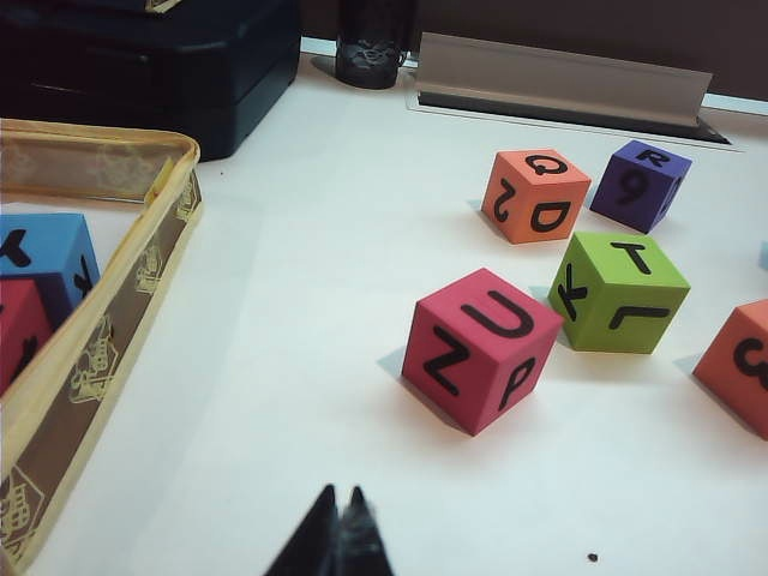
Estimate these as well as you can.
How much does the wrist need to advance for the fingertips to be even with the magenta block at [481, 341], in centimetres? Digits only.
13.1
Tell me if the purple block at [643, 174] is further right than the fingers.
Yes
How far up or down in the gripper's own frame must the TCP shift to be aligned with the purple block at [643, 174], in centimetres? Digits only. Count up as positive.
-4.7
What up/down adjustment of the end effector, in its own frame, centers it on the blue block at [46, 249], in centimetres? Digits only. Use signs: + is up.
-2.3
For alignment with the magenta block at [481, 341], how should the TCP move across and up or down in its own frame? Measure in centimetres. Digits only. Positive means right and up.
(4.6, -5.4)
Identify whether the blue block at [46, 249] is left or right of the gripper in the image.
left
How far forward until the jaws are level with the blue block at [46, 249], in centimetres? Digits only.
15.6
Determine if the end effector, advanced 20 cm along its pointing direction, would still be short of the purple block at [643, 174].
Yes
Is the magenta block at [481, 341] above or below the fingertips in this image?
Above
